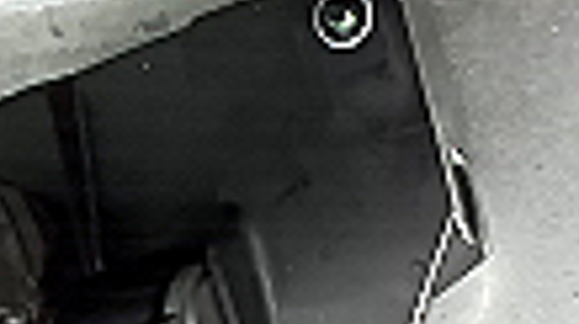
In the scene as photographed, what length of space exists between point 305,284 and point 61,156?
315mm

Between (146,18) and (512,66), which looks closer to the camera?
(512,66)

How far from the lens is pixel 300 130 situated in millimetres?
469

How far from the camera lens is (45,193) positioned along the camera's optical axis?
56.5 cm

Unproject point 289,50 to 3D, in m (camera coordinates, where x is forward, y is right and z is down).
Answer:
(0.468, 0.001, -0.107)

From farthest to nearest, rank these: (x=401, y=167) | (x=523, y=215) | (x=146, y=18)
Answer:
1. (x=146, y=18)
2. (x=523, y=215)
3. (x=401, y=167)

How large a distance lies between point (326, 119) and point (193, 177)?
0.512 ft

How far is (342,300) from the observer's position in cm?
46.2

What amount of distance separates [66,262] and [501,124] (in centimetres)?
56.9

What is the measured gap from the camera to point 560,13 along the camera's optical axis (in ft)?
2.026

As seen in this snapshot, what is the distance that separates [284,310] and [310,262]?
5.8 cm

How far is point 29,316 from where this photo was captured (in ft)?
1.430

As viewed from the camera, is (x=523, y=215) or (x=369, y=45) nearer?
(x=369, y=45)

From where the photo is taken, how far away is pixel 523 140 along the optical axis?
2.131ft

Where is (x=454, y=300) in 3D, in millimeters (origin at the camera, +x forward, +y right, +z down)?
(713, 254, 214)

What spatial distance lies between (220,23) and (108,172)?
21.6cm

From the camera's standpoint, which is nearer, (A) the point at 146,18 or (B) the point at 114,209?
(B) the point at 114,209

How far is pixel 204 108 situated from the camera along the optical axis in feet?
1.654

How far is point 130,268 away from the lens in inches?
20.01

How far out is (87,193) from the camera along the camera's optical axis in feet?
1.843

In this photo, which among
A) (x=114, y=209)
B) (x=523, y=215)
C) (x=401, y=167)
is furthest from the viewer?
(x=523, y=215)

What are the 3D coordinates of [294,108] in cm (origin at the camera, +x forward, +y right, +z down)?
(47.0, 0.6, -5.1)

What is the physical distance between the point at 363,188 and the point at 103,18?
56.3 cm
